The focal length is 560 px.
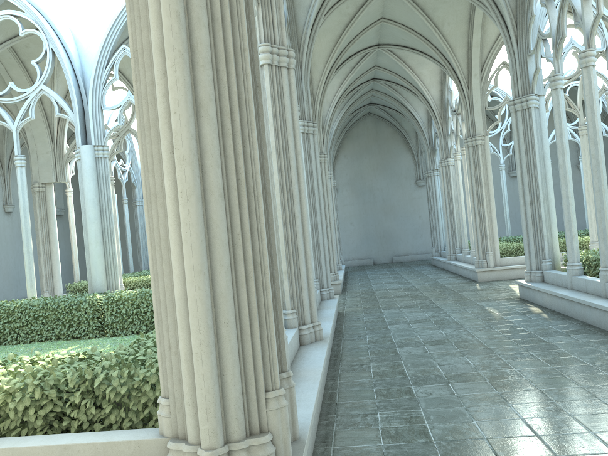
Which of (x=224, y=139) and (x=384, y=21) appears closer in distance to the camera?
(x=224, y=139)

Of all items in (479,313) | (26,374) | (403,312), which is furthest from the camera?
(403,312)

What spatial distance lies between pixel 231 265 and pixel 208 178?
1.64ft

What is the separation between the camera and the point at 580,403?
4846 millimetres

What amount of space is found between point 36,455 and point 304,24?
391 inches

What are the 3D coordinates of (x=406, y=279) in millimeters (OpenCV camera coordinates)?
(3393, 1698, 18362)

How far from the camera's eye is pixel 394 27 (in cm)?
1658

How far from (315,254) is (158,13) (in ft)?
28.2

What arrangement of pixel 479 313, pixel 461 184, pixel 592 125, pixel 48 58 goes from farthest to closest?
pixel 461 184, pixel 48 58, pixel 479 313, pixel 592 125

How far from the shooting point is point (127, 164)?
23.9 m

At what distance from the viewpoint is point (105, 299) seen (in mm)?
10957

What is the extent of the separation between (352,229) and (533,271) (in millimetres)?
17793

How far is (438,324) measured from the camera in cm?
938

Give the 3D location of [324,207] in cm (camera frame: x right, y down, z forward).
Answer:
(60, -58, 1613)

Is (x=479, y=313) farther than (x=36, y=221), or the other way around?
(x=36, y=221)

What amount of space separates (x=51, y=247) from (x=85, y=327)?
22.9 ft

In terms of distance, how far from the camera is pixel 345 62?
17348mm

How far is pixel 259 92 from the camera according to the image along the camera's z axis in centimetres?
365

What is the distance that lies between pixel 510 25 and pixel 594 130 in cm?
382

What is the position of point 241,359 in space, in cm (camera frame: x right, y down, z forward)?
(-35, 73, 309)

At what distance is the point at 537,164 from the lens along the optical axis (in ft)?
36.1

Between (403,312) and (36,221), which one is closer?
(403,312)

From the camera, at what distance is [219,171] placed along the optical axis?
3076 mm
